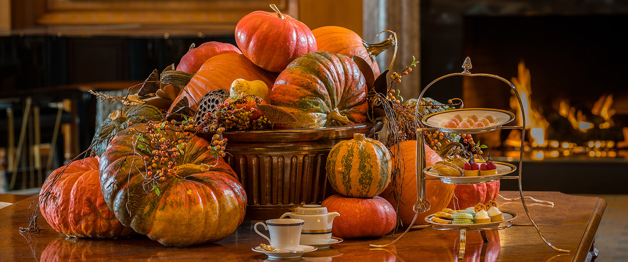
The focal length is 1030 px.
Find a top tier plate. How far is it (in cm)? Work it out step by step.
Pixel: (464, 114)
Endpoints: (422, 121), (513, 117)
Size in the image = √((513 - 422)² + (121 - 117)²) = 91 px
Actual size ≈ 22.2 cm
Distance from the camera = focal length × actual size / size in the image = 1030 × 22.2 / 91 = 251.3 cm
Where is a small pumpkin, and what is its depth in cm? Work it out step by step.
Pixel: (178, 194)
Endpoints: (100, 163), (243, 217)
Size in the image = √((243 - 100)² + (217 - 163)²) = 153 px
Actual size ≈ 37.2 cm
Distance from the camera = focal length × actual size / size in the image = 1030 × 37.2 / 153 = 250.4 cm
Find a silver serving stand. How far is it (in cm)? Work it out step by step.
Pixel: (421, 170)
Endpoints: (459, 260), (470, 60)
Size in the image = √((470 - 459)² + (260 - 60)²) = 200 px
Actual size ≈ 49.0 cm
Distance from the camera = focal length × actual size / size in the image = 1030 × 49.0 / 200 = 252.3 cm
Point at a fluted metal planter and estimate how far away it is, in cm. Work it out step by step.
Pixel: (285, 164)
Endpoints: (240, 182), (381, 127)
Size in the image = √((381 - 240)² + (182 - 127)²) = 151 px
Actual size ≈ 39.6 cm
Distance from the camera = focal length × actual size / size in the image = 1030 × 39.6 / 151 = 270.1 cm
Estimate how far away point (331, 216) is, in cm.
252.5
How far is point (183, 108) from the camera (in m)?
2.793
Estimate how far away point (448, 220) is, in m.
2.504
